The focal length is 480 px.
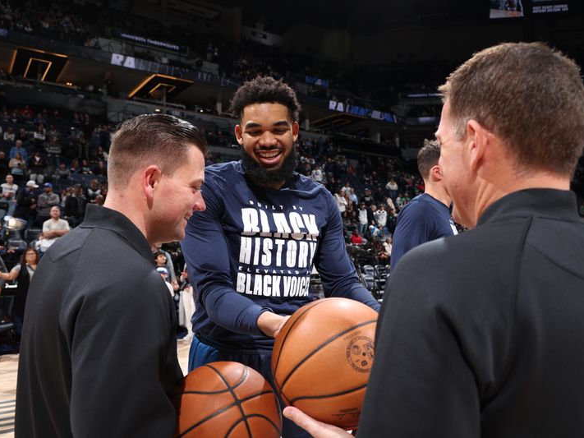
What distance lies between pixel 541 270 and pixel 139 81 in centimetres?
2175

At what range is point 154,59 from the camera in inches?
778

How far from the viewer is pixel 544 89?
793mm

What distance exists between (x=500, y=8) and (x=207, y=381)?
2217 cm

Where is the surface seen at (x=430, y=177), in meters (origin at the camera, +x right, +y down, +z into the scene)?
(0.93, -0.28, 3.26)

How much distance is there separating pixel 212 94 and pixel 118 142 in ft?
71.2

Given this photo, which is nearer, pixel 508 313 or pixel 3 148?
pixel 508 313

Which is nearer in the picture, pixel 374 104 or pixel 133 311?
pixel 133 311

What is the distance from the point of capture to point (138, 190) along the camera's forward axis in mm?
1345

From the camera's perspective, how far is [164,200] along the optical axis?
4.51ft

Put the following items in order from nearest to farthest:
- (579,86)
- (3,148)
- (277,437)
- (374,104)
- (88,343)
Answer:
(579,86), (88,343), (277,437), (3,148), (374,104)

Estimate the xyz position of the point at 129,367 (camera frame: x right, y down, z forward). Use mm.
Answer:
(-346, 316, 1018)

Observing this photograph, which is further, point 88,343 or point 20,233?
point 20,233

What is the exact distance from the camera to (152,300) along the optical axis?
1.08 metres

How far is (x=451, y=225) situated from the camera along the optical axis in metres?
3.09

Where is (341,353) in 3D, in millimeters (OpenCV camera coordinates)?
(130, 357, 1281)

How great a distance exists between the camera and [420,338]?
0.68 metres

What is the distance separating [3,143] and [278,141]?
1285cm

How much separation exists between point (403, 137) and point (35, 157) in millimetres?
22896

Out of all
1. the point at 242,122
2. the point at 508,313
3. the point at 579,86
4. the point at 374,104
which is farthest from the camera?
the point at 374,104

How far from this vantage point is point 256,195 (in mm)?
2069

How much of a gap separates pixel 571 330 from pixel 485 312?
124 millimetres

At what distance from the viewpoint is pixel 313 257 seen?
210 cm
